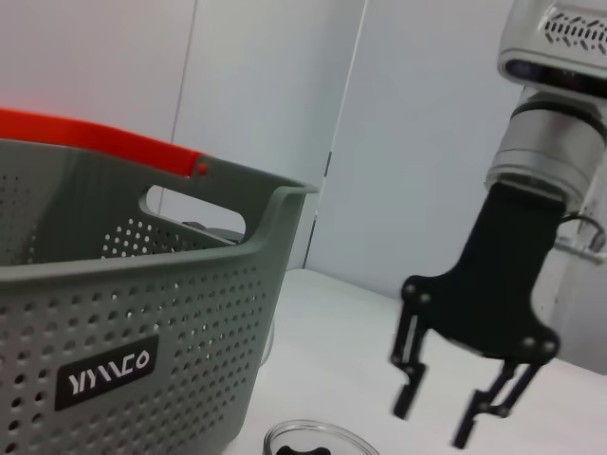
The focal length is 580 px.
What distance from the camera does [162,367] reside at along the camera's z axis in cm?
30.3

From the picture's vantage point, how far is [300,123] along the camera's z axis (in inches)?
33.53

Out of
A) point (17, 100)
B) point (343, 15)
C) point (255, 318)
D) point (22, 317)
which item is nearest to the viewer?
point (22, 317)

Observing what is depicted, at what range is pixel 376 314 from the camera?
825 millimetres

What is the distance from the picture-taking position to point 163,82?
594 millimetres

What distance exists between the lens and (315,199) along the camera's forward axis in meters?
0.971

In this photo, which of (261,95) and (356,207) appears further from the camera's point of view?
(356,207)

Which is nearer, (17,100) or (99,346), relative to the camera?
(99,346)

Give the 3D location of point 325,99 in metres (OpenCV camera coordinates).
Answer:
(0.044, -0.205, 0.894)

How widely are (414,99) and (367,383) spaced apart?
0.490 metres

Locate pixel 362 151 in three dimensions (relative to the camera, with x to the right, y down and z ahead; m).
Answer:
(0.106, -0.131, 0.941)

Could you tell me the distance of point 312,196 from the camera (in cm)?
96.0

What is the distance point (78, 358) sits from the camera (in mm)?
252

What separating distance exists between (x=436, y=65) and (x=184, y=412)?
0.708 m

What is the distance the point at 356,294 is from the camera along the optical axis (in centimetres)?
91.4

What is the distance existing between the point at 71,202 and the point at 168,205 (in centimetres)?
16.6

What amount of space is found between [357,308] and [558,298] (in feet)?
0.962

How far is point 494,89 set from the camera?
84.9cm

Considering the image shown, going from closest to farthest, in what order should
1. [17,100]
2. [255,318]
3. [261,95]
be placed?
[255,318], [17,100], [261,95]

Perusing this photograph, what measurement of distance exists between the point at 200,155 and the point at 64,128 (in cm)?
12.2

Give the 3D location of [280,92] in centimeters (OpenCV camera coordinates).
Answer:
(-2.3, -18.8, 78.2)

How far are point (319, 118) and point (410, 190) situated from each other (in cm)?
18.2
